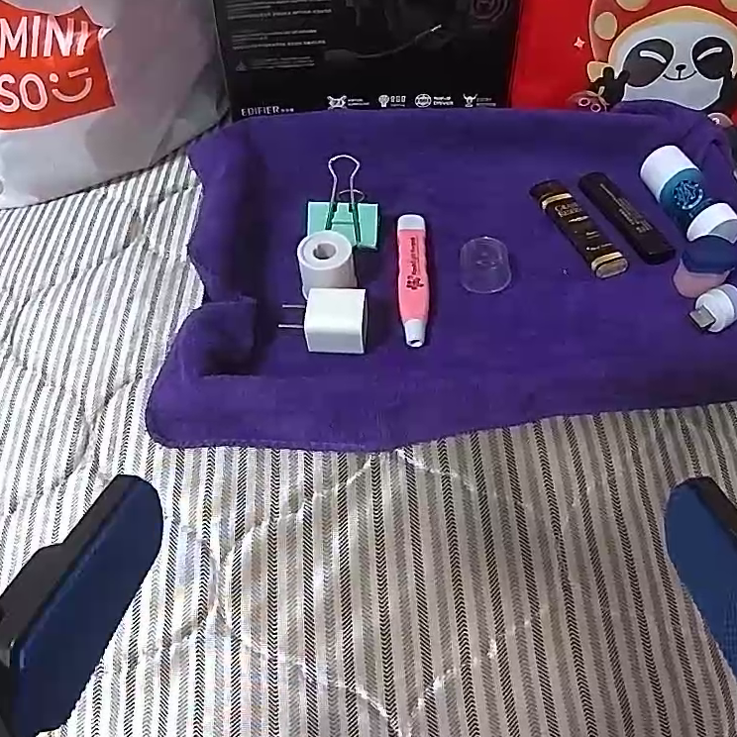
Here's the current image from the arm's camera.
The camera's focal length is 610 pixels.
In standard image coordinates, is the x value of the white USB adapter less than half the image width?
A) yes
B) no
B) no
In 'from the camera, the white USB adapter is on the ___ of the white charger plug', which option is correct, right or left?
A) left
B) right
B) right
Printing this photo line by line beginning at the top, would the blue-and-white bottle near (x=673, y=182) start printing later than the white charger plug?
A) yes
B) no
B) no
